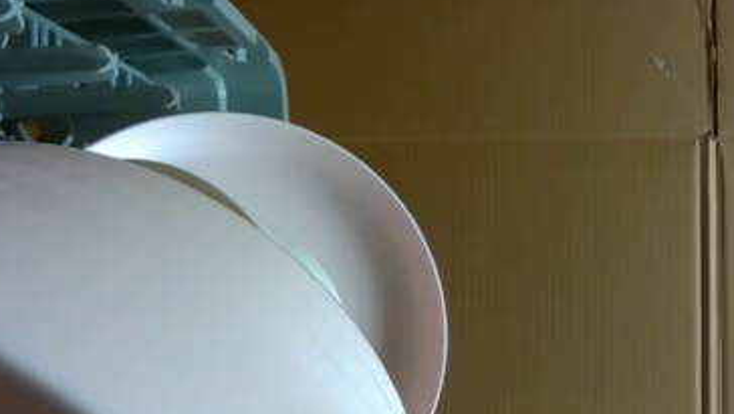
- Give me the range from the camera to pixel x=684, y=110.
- approx. 22.5in
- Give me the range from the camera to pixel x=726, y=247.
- approx. 22.0in
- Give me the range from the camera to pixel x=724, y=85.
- approx. 22.3in
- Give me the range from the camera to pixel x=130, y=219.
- approx. 2.9in
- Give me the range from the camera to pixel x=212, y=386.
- approx. 2.4in
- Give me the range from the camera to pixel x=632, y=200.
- approx. 22.6in
